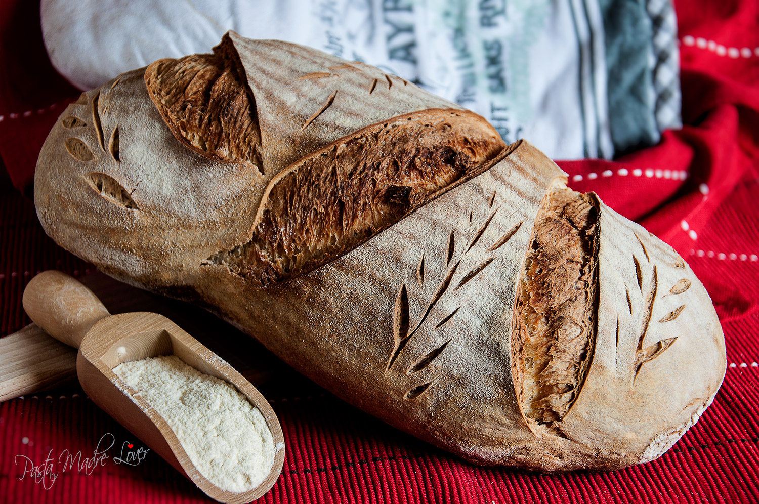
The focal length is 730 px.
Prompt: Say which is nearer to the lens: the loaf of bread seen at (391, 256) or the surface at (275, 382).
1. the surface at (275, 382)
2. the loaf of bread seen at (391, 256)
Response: 2

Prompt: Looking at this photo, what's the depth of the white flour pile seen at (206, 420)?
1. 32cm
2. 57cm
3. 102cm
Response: 1

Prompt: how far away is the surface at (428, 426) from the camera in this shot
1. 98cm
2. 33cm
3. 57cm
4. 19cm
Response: 2

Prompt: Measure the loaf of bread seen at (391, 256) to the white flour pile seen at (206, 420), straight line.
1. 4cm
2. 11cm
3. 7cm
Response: 2

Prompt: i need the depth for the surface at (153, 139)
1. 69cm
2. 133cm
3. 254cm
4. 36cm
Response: 4

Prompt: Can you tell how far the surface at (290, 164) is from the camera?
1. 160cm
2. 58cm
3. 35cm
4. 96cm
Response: 3

